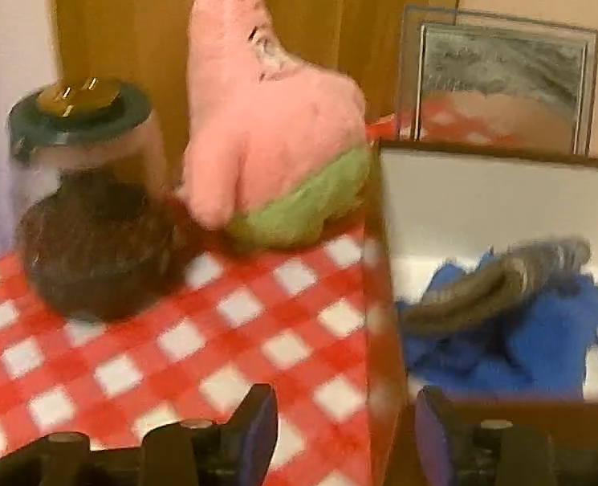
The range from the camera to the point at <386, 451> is 0.291 metres.
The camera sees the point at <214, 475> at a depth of 0.095 metres.
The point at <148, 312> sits 0.453 metres from the camera.
